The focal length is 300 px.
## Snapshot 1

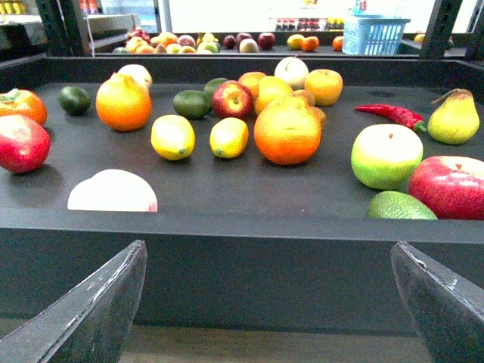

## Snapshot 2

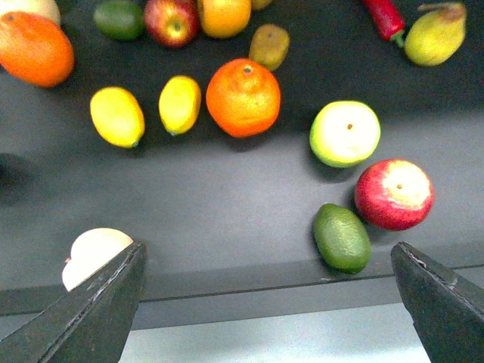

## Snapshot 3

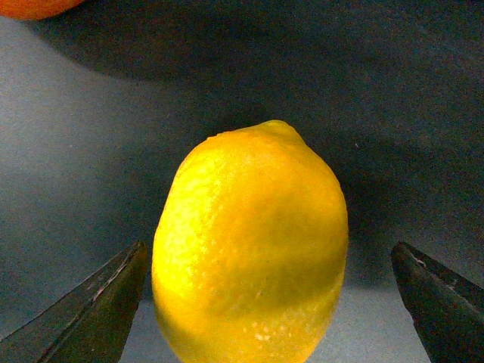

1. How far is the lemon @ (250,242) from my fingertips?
Around 0.031 m
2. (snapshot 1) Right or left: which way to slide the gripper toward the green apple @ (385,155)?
Right
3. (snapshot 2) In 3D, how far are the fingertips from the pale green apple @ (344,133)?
Around 0.298 m
